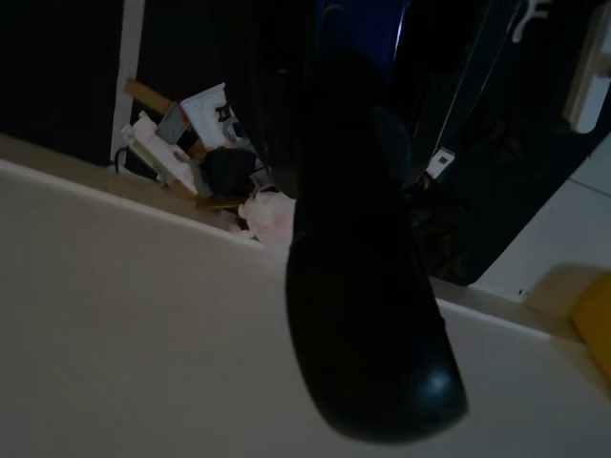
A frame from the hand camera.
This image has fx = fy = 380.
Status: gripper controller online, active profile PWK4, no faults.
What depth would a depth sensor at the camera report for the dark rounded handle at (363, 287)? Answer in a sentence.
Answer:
The depth is 6.3cm.
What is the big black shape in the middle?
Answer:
A smooth, rounded, handle-like part
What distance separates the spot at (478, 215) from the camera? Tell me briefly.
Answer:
Maybe 88.9cm.
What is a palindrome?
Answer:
A palindrome is a word or phrase that reads the same forwards and backwards.
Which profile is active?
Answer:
PWK4
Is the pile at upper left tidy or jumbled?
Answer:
Jumbled
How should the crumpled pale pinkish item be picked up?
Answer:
Gently, by pinching a loose fold
